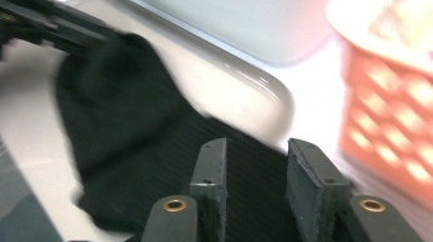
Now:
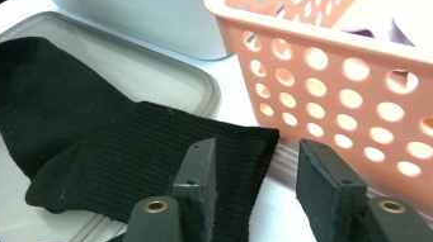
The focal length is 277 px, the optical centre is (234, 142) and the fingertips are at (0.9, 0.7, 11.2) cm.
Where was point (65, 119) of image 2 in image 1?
[127, 126]
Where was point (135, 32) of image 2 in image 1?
[201, 25]
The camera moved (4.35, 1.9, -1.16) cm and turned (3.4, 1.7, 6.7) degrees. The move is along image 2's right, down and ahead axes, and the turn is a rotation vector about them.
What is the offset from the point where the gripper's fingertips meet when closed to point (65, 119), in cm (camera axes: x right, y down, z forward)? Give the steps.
Match in image 1: (127, 126)
Lens distortion: small
With the camera's turn undone = (127, 126) rotated by (-3.4, -1.7, -6.7) degrees = (117, 156)
Parallax in x = 117 - 65 = 52 px
Pixels from centre = 117 - 234 = -117 px
Depth = (focal length * move right - pixels from centre * move ahead) / parallax = (277 * 4.35 - (-117) * (-1.16)) / 52 = (1204.95 - 135.72) / 52 = 1069.23 / 52 = 20.6 cm
Right of the camera = (x - centre x) * depth / focal length = (65 - 234) * 20.6 / 277 = -12.6 cm
Down from the camera = (y - centre y) * depth / focal length = (119 - 142) * 20.6 / 277 = -1.7 cm
Offset = (right, down, depth) - fingertips = (-12.6, -1.7, 20.6) - (0.9, 0.7, 11.2) = (-13.5, -2.4, 9.4) cm
Between the fingers? no
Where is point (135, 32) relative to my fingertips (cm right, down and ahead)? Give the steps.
Match in image 1: (201, 25)
Lens distortion: small
With the camera's turn undone = (201, 25) rotated by (-3.4, -1.7, -6.7) degrees = (181, 48)
Parallax in x = 181 - 135 = 46 px
Pixels from centre = 181 - 234 = -53 px
Depth = (focal length * move right - pixels from centre * move ahead) / parallax = (277 * 4.35 - (-53) * (-1.16)) / 46 = (1204.95 - 61.48) / 46 = 1143.47 / 46 = 24.9 cm
Right of the camera ~ -8.9 cm
Down from the camera ~ -10.0 cm
Offset = (right, down, depth) - fingertips = (-8.9, -10.0, 24.9) - (0.9, 0.7, 11.2) = (-9.8, -10.7, 13.7) cm
Between the fingers? no
